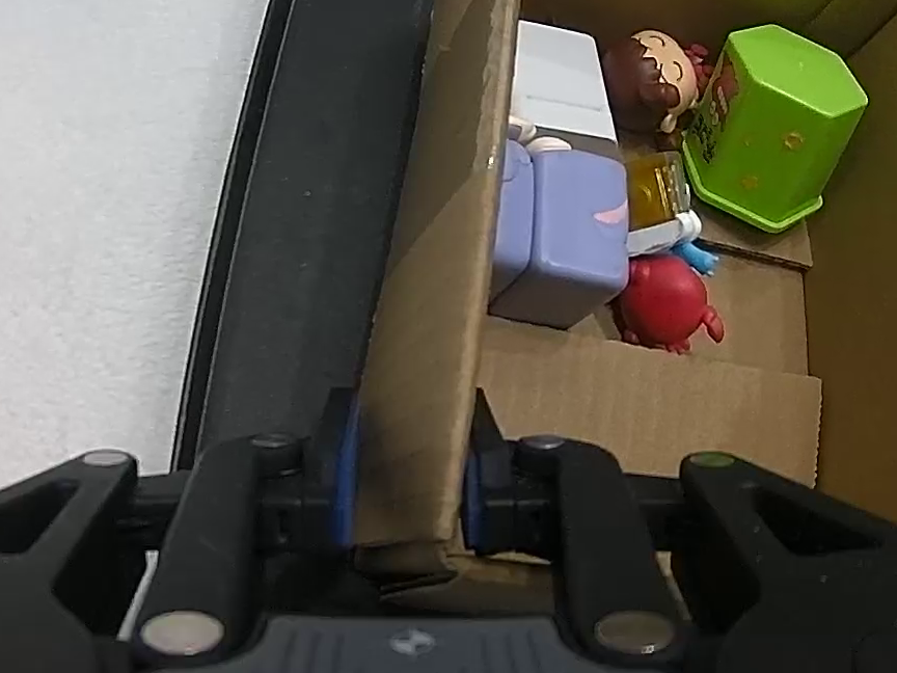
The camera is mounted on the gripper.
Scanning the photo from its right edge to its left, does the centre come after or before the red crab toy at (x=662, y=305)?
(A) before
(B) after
(B)
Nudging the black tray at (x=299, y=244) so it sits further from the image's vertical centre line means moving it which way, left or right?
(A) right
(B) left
(B)
